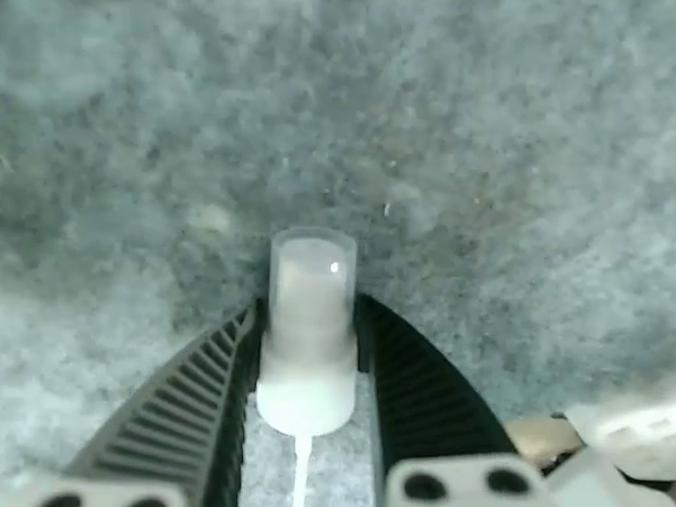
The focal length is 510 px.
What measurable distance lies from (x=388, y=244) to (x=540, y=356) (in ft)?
0.191

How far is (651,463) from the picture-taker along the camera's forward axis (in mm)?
141

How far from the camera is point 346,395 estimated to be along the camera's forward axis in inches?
4.82

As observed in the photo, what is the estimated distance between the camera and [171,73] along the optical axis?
95 mm

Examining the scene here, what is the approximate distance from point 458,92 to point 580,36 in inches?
1.00

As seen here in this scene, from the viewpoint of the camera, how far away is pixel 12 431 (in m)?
0.132

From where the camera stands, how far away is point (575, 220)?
12.1 centimetres

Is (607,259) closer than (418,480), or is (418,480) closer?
(418,480)

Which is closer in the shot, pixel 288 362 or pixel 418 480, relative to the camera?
pixel 418 480

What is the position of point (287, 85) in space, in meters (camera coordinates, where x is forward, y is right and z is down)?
(0.097, -0.010, -0.032)

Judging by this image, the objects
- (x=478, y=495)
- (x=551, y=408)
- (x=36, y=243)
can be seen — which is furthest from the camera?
(x=551, y=408)

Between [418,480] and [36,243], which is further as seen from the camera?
[36,243]

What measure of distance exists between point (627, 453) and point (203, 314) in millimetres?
119

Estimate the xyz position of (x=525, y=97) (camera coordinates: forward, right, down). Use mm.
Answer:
(105, 38, -32)

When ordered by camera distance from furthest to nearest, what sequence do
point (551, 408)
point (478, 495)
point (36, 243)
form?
point (551, 408)
point (36, 243)
point (478, 495)

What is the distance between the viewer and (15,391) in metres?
0.126

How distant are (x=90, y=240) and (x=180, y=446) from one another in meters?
0.051

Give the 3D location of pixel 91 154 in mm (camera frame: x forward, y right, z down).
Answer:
(101, -49, -20)

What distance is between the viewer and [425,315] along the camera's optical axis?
128 millimetres

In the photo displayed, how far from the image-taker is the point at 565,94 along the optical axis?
0.347 ft

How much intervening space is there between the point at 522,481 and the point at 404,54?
0.076 m

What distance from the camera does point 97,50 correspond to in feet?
0.302

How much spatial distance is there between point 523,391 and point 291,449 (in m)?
0.069
